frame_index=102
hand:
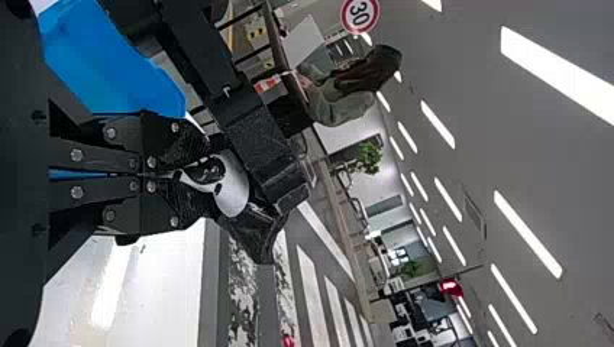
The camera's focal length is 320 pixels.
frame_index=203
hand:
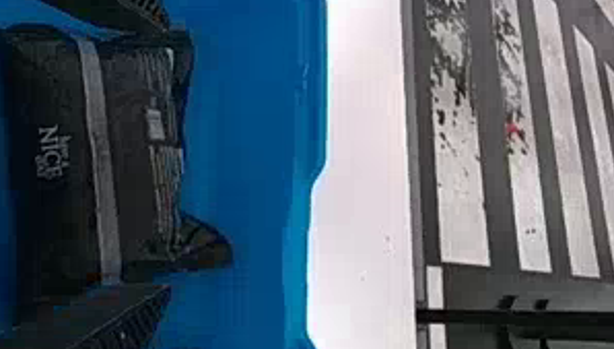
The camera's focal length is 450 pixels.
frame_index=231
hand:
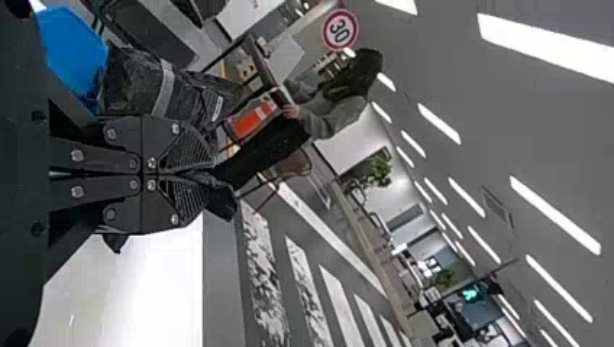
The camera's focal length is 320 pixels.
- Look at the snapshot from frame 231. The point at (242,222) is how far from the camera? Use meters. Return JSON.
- {"estimate_m": 2.74}
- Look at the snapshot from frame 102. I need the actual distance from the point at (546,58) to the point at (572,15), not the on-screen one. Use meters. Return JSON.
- {"estimate_m": 0.30}
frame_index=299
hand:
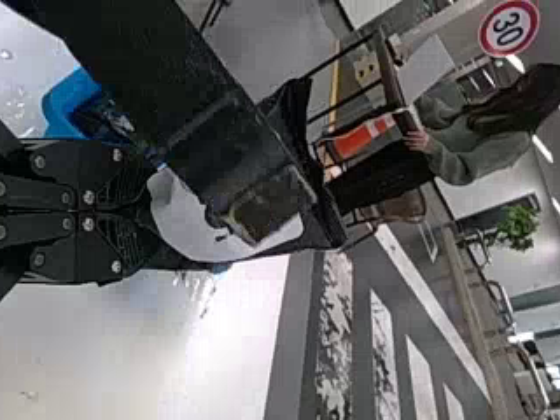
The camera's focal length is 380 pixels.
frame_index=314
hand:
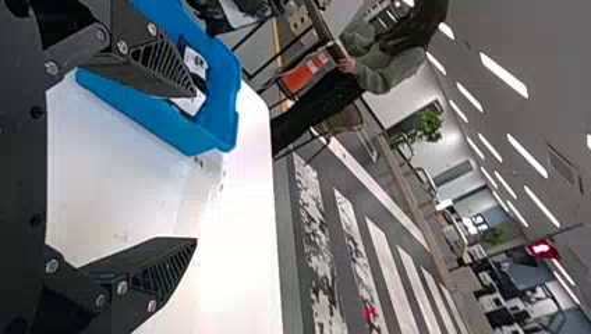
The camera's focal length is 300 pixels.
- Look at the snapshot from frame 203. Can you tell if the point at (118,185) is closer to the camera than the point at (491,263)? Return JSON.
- {"estimate": true}
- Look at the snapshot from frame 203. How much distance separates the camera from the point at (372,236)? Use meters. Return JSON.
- {"estimate_m": 0.36}
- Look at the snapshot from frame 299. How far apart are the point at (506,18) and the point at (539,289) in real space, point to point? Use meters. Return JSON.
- {"estimate_m": 5.58}
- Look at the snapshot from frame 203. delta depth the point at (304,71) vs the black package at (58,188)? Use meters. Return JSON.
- {"estimate_m": 0.05}
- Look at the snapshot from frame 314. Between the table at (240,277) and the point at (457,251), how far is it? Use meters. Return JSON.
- {"estimate_m": 7.23}
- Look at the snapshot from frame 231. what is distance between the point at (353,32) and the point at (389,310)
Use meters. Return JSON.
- {"estimate_m": 4.95}
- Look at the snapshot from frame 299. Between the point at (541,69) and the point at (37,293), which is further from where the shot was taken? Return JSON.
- {"estimate": "point at (541,69)"}
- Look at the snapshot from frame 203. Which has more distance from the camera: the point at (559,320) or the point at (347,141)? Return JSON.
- {"estimate": "point at (559,320)"}
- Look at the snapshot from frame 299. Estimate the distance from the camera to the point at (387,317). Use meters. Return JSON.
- {"estimate_m": 3.39}
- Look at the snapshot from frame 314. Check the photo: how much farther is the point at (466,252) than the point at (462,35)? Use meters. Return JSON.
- {"estimate_m": 1.17}
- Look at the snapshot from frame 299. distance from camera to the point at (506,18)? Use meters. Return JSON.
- {"estimate_m": 2.95}
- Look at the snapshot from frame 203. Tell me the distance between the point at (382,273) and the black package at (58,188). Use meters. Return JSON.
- {"estimate_m": 0.25}
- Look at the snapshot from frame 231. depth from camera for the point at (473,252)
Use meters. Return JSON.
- {"estimate_m": 7.00}
